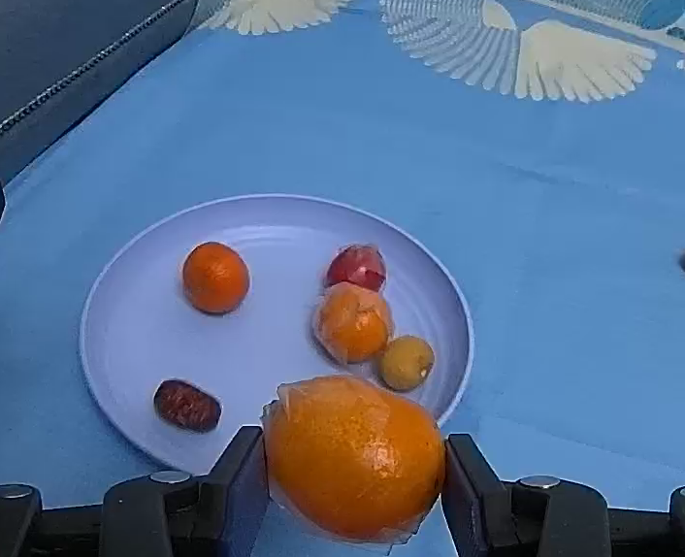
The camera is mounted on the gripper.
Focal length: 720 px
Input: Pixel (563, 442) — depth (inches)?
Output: 13
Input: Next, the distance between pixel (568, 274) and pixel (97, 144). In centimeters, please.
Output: 33
